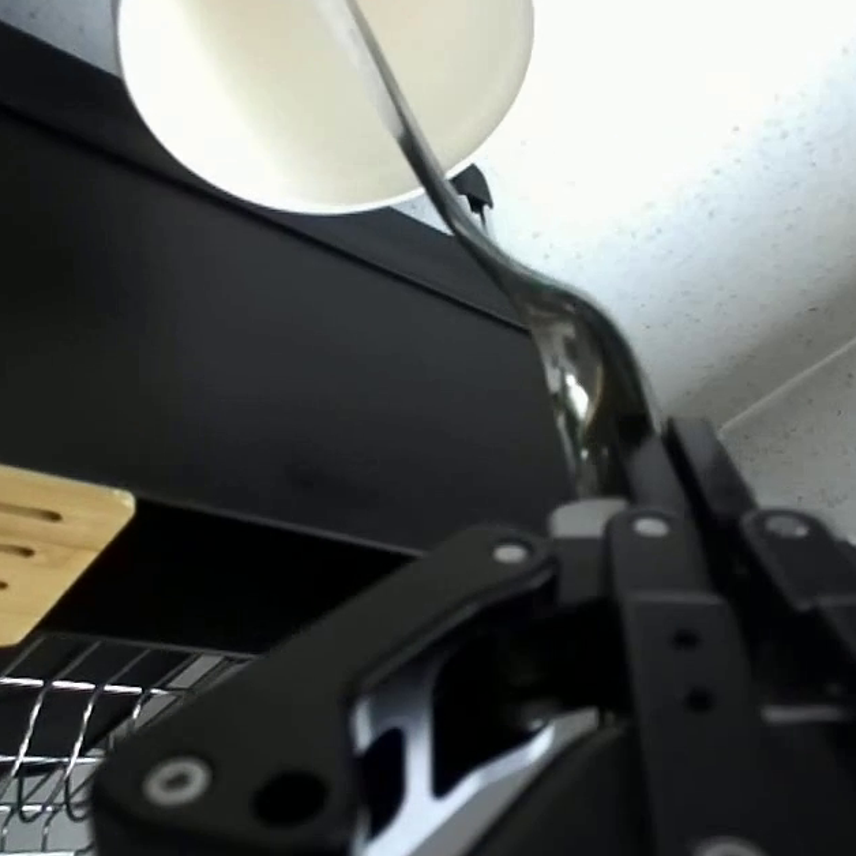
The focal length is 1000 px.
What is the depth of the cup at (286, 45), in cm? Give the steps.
Real span ≈ 8.7 cm
Edge pixels: (117, 45), (532, 45)
Span in the image = 532 − 117 = 415 px
Distance from the camera = focal length × real span ÷ span in the image = 1000 × 8.7 ÷ 415 = 21.0 cm
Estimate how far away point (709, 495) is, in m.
0.14
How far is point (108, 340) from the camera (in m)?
0.21
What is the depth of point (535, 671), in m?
0.12
